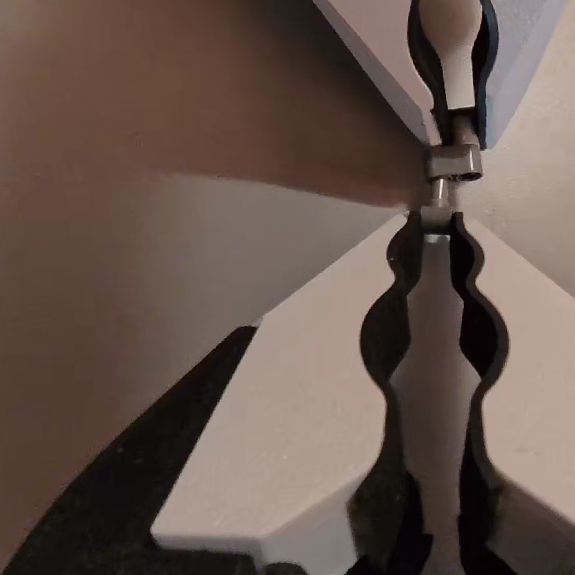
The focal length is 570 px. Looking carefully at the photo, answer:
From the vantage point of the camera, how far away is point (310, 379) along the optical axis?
86 mm

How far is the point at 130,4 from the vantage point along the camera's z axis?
17.1cm

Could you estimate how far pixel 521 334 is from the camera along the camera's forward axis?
0.283 ft

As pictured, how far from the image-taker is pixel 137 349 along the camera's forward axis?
0.517 ft

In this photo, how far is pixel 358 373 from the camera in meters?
0.085

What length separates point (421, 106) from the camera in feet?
0.428
